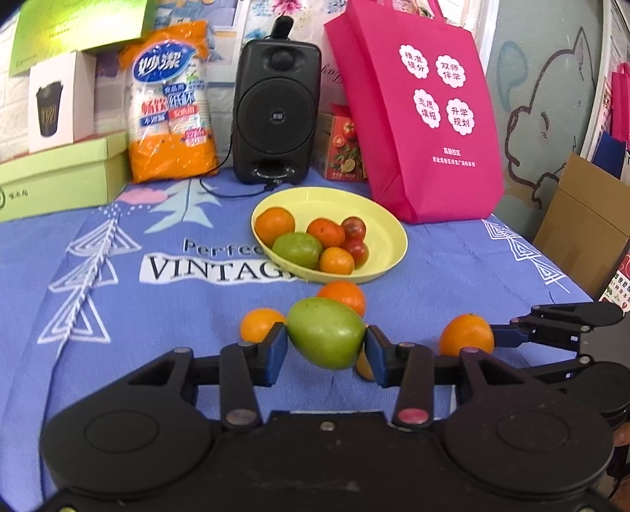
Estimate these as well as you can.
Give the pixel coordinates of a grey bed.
I can't see the grey bed here.

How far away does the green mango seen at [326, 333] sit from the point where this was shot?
134 mm

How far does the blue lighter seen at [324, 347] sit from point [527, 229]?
I can't spot any blue lighter.

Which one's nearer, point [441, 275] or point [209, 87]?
point [441, 275]

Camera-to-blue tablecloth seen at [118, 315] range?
192 mm

